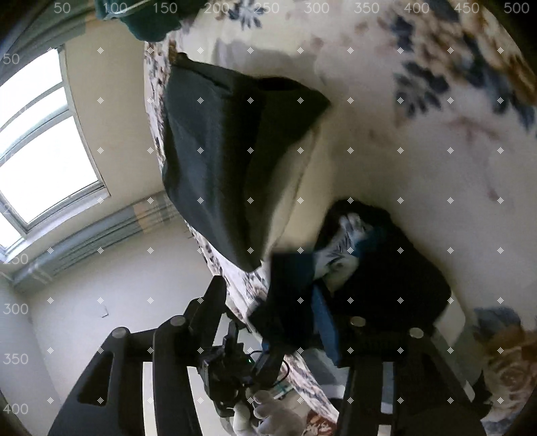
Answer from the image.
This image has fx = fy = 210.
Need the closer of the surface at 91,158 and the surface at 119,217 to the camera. surface at 91,158
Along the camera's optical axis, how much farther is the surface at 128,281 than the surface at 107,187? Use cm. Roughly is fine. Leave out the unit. 32
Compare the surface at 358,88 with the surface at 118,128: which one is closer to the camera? surface at 358,88
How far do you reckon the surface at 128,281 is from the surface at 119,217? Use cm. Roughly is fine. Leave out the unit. 57
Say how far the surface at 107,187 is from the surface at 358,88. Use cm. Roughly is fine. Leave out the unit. 168
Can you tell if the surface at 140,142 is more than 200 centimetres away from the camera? nope
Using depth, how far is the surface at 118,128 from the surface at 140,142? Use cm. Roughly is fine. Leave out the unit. 20
